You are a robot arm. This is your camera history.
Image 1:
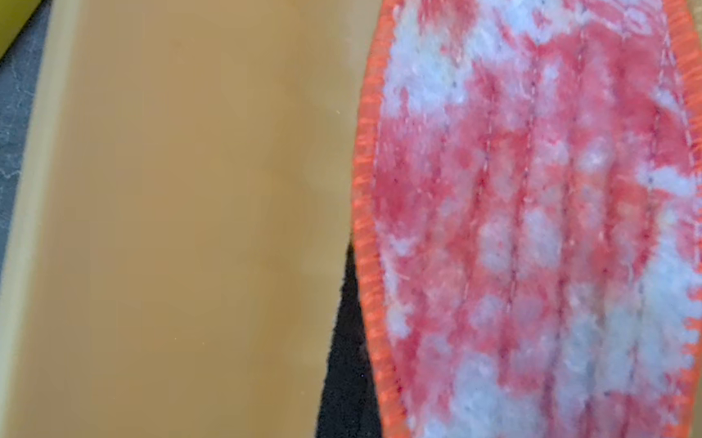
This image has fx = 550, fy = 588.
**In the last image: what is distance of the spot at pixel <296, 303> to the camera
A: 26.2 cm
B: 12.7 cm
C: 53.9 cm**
B: 12.7 cm

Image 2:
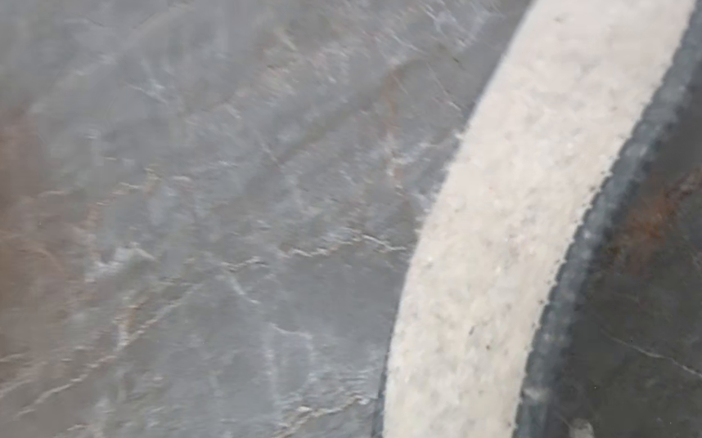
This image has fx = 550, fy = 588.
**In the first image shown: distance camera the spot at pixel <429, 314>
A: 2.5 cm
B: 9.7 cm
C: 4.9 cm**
B: 9.7 cm

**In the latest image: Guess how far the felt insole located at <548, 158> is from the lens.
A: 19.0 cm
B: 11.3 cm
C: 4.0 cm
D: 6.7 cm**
B: 11.3 cm

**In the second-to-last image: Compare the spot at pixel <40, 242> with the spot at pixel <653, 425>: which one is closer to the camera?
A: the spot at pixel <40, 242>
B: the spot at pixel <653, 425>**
B: the spot at pixel <653, 425>

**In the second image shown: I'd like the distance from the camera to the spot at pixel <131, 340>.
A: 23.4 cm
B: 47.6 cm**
A: 23.4 cm

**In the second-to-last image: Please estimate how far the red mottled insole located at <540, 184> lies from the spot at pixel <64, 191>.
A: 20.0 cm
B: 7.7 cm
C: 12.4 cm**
B: 7.7 cm

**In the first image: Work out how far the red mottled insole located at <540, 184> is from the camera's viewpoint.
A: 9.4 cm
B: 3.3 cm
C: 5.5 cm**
A: 9.4 cm

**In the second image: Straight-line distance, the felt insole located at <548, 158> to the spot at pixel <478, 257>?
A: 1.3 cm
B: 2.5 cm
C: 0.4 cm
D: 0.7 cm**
B: 2.5 cm

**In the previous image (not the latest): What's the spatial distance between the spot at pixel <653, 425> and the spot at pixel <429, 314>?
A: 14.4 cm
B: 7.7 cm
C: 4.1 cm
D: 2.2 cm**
C: 4.1 cm

